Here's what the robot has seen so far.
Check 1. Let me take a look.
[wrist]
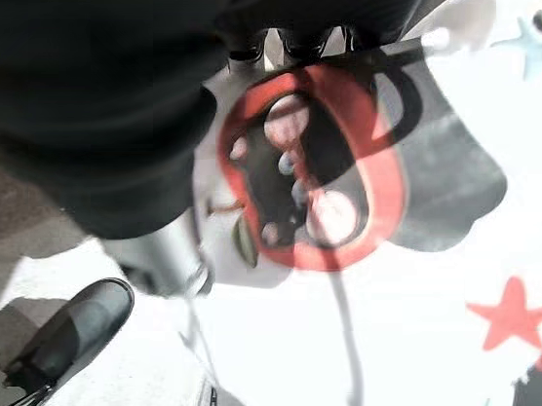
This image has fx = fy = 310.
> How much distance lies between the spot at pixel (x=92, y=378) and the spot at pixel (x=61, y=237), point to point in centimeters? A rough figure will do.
21cm
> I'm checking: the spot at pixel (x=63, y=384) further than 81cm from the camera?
no
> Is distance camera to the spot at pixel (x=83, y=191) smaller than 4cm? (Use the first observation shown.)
no
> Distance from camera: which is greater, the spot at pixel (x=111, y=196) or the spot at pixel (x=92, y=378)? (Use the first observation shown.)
the spot at pixel (x=92, y=378)
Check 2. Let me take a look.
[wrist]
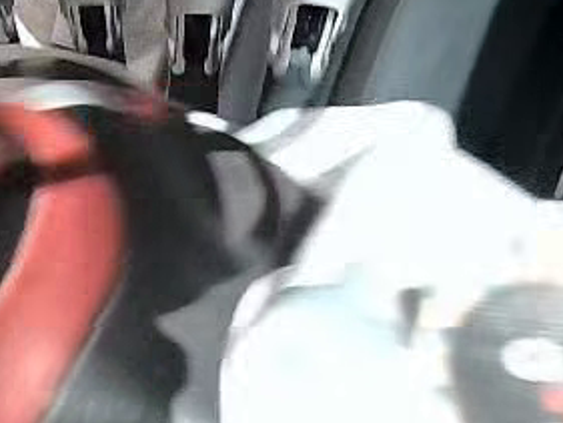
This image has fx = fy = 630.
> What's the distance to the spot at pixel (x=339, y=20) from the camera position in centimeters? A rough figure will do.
14cm
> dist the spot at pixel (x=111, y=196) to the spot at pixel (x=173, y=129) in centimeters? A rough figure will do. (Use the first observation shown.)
2cm
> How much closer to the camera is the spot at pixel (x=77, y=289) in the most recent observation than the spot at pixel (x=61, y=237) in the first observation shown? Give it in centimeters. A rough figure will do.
38cm
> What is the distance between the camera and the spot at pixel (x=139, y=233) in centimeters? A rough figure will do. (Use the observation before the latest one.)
8cm
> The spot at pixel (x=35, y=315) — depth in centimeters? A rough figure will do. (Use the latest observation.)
8cm
